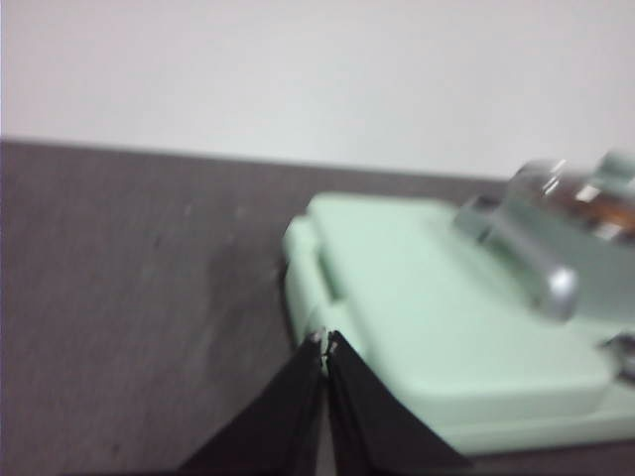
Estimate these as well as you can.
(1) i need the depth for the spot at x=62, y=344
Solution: 33.9 centimeters
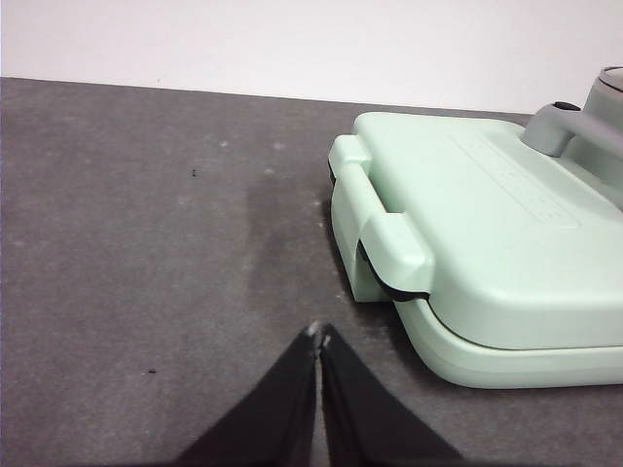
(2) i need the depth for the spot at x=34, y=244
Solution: 32.1 centimeters
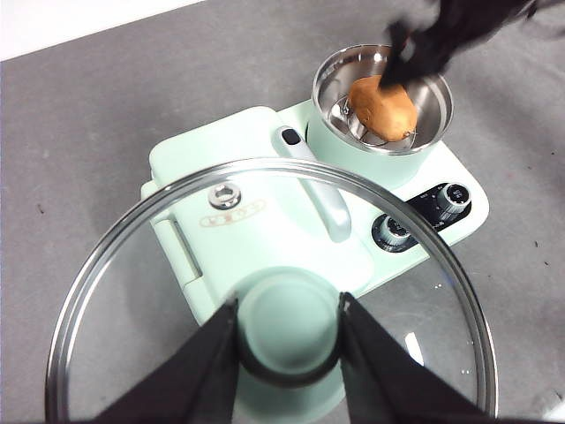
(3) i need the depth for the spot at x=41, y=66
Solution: 61.1 centimeters
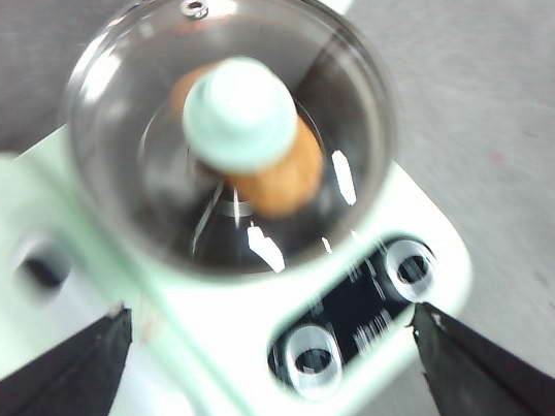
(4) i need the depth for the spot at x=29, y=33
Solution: 37.1 centimeters
